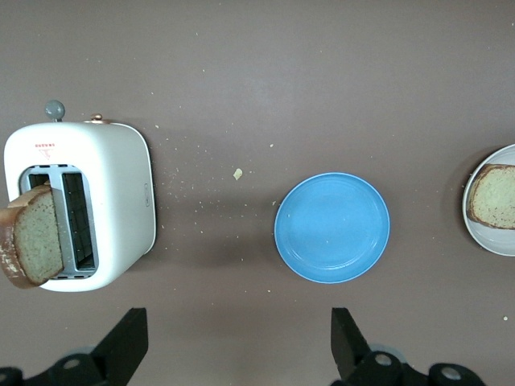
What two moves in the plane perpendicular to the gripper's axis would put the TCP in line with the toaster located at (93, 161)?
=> 7.6 inches to the left, then 3.4 inches up
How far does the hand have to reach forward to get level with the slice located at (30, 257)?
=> 7.1 inches
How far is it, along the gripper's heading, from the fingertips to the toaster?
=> 8.8 inches
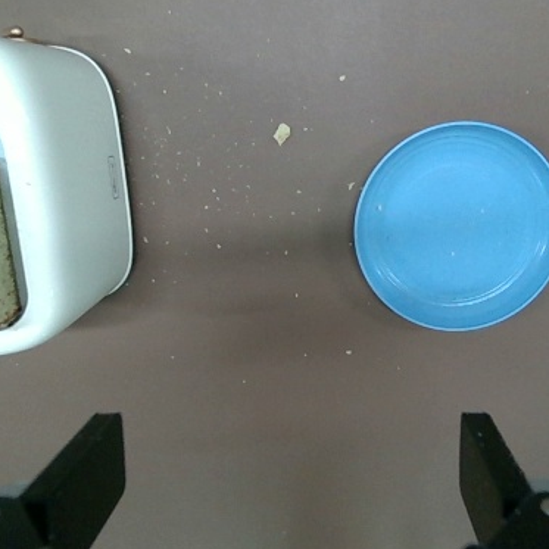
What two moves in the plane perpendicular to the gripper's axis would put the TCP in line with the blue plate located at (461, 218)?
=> 5.3 inches to the right, then 0.8 inches up
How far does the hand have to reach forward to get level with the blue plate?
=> 15.2 inches
